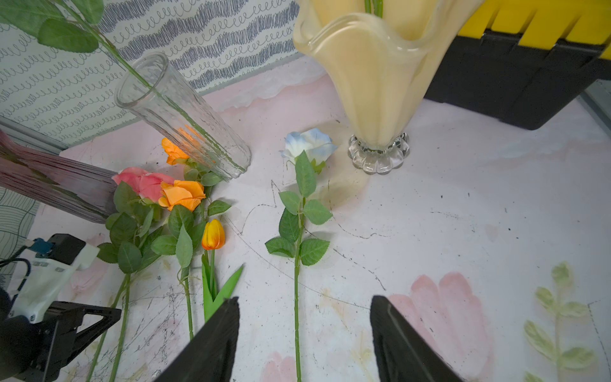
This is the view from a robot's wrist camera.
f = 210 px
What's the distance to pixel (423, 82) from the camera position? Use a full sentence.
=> Pixel (423, 82) is at a depth of 18.7 centimeters.
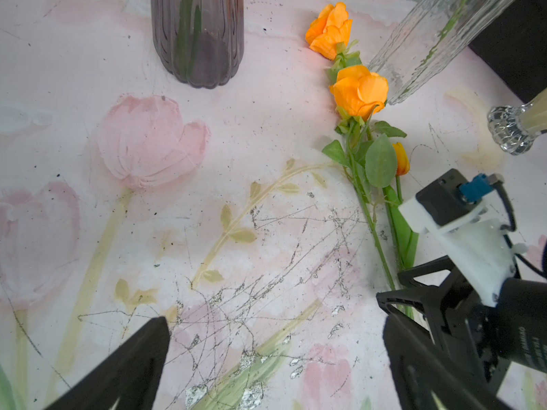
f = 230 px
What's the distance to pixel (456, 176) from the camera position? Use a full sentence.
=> Pixel (456, 176) is at a depth of 18.7 centimeters.
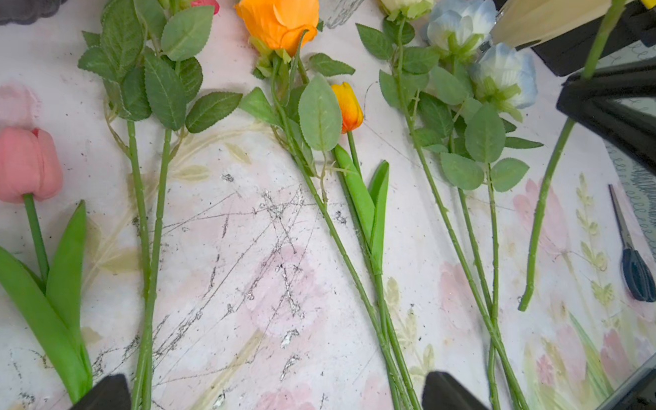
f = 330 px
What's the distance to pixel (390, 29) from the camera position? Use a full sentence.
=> Pixel (390, 29) is at a depth of 42.1 centimeters.
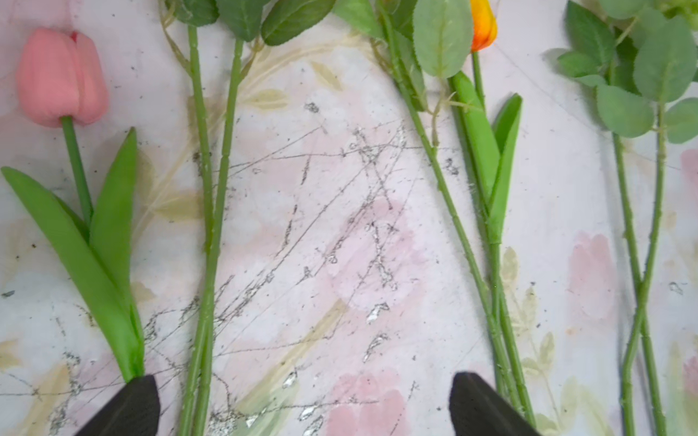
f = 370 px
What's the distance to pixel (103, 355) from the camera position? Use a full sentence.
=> Pixel (103, 355) is at a depth of 17.7 centimeters.
